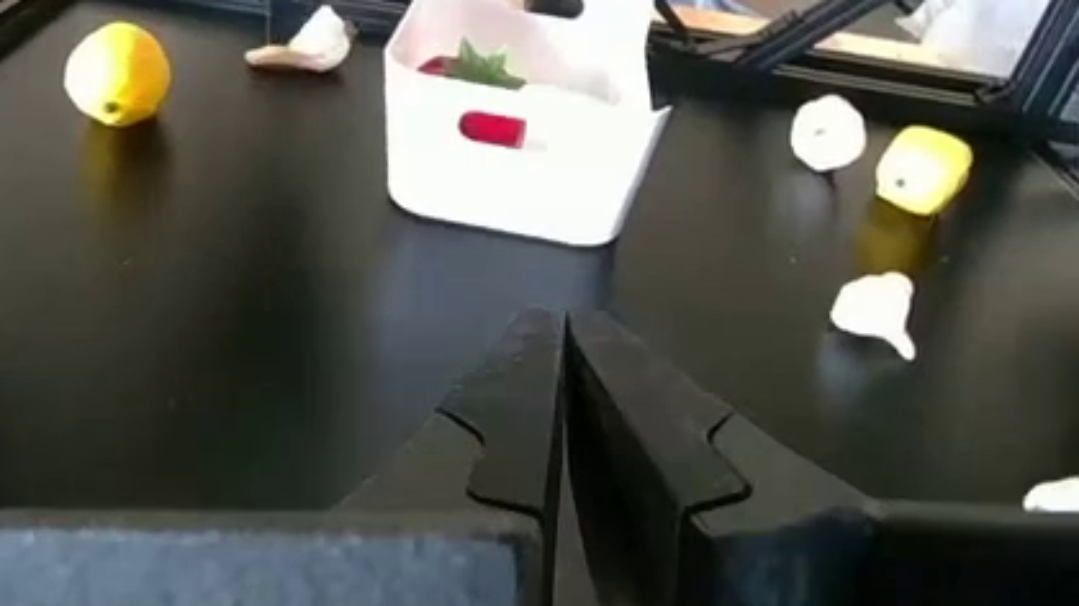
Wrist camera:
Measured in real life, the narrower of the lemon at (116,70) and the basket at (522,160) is the lemon.
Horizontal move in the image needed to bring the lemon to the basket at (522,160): right.
